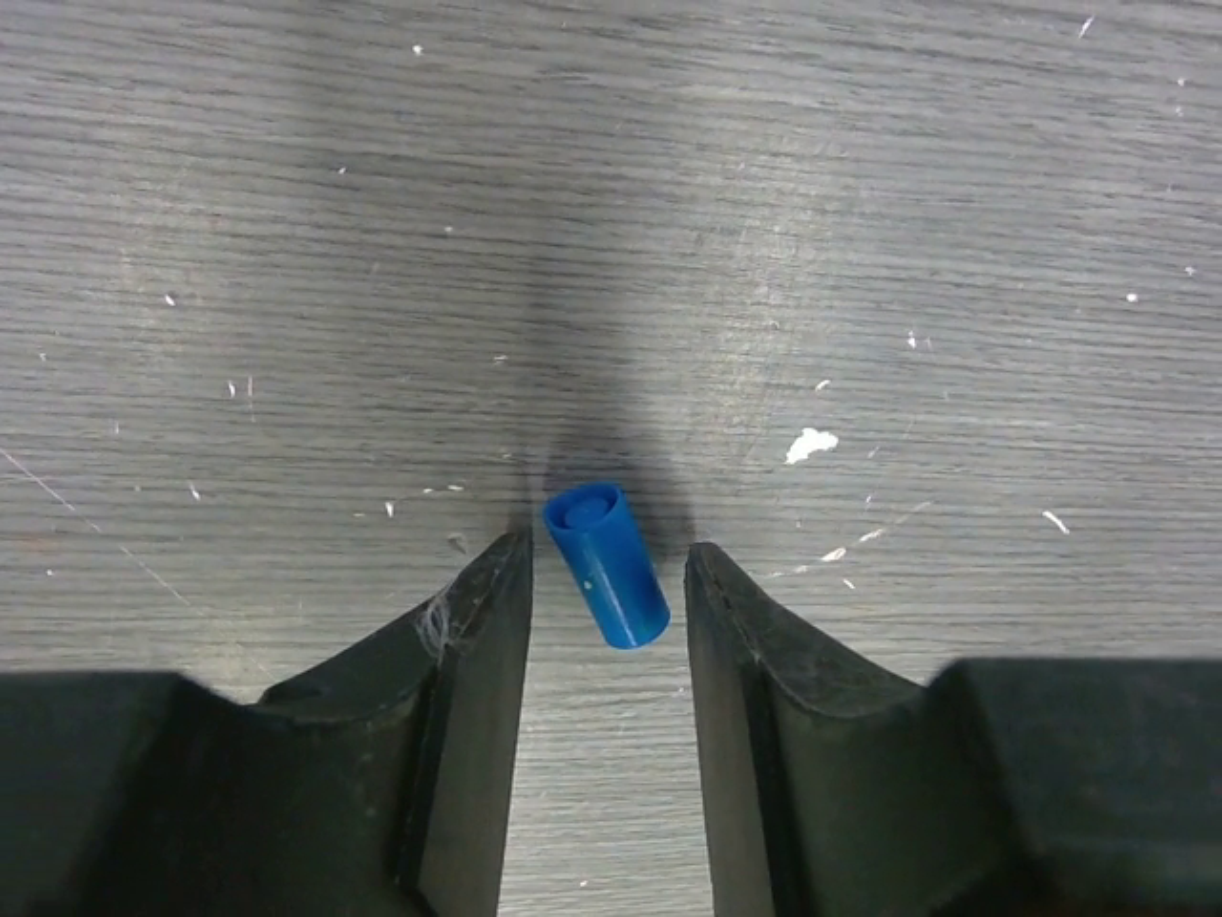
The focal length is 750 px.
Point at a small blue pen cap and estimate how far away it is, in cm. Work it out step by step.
Position in the image: (592, 524)
Opposite edges: (577, 487), (638, 646)
Apparent size = sqrt((638 - 577)^2 + (646 - 487)^2) = 170 px
Physical size ≈ 3.3 cm
Depth = focal length * physical size / apparent size = 750 * 3.3 / 170 = 14.6 cm
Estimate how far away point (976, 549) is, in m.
0.167
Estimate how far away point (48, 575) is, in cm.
13.9
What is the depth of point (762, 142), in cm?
12.2
